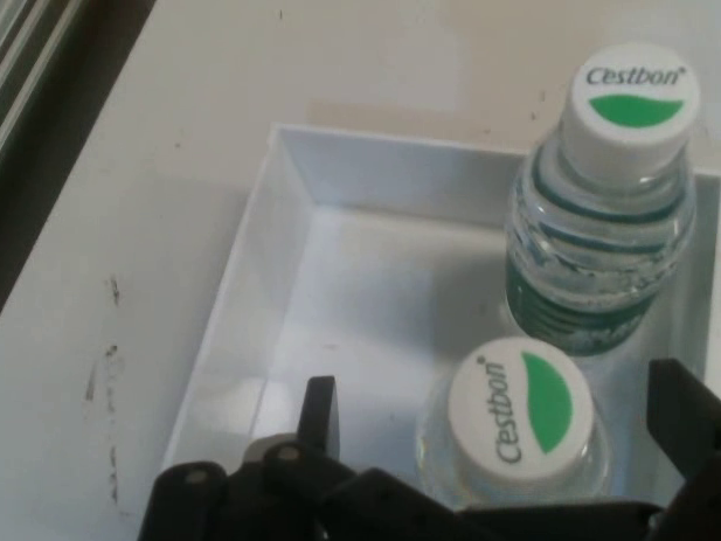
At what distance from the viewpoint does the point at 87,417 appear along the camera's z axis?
0.37 meters

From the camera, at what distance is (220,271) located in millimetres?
392

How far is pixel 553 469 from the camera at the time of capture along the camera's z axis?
0.15 meters

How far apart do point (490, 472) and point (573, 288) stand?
0.11 metres

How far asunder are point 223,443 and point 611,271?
188 mm

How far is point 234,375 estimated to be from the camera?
0.32m

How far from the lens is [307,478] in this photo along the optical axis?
12.1 cm

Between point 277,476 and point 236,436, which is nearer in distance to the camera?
point 277,476

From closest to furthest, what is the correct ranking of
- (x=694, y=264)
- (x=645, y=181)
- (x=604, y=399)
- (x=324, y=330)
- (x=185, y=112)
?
(x=645, y=181) < (x=694, y=264) < (x=604, y=399) < (x=324, y=330) < (x=185, y=112)

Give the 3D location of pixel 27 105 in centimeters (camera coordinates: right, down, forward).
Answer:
(-25.4, -12.6, 54.5)

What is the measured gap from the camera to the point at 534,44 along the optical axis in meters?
0.41

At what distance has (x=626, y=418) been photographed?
32.7 centimetres

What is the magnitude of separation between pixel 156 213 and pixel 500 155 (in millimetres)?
209

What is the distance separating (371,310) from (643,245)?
17.3cm

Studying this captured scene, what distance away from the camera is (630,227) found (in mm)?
209

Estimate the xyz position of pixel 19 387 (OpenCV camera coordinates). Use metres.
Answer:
(-0.184, 0.063, 0.385)

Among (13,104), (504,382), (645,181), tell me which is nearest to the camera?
(504,382)

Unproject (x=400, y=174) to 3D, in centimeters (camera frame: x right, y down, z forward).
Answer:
(1.9, -4.6, 34.0)

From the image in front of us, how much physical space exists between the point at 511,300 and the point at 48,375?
0.821 feet

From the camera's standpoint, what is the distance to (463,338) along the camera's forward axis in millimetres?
353

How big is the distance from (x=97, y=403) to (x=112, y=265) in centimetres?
7.8

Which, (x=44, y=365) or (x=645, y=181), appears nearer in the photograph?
(x=645, y=181)
